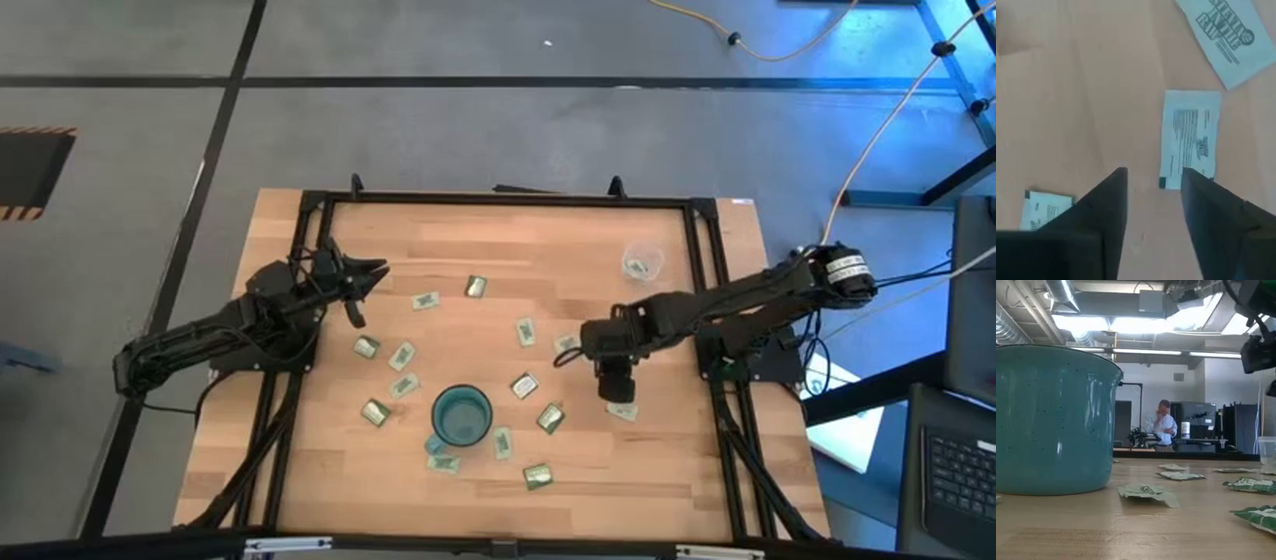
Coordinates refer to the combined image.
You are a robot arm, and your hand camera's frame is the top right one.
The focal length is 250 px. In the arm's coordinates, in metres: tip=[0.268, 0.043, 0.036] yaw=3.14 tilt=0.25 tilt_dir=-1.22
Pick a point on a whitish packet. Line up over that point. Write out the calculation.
Whitish packet: pixel (1190, 139)
Going straight down, the gripper lands at: (1156, 163)
Offset right in the picture ≈ 0.019 m
Offset up in the picture ≈ 0.014 m
Picture right, in the arm's axes = (cos(yaw), sin(yaw)) = (cos(3.14), sin(3.14)) = (-1.000, 0.002)
Picture up, in the arm's axes = (-sin(yaw), cos(yaw)) = (-0.002, -1.000)
Move = offset right × picture right + offset up × picture up = 0.019 × (-1.000, 0.002) + 0.014 × (-0.002, -1.000) = (-0.019, -0.014) m
Target = tip + move = (0.268, 0.043) + (-0.019, -0.014) = (0.249, 0.029) m
Distance to move = √((-0.019)² + (-0.014)²) = 0.024 m
Already lined up (within 0.02 m)? 0.024 ≥ 0.02, so no
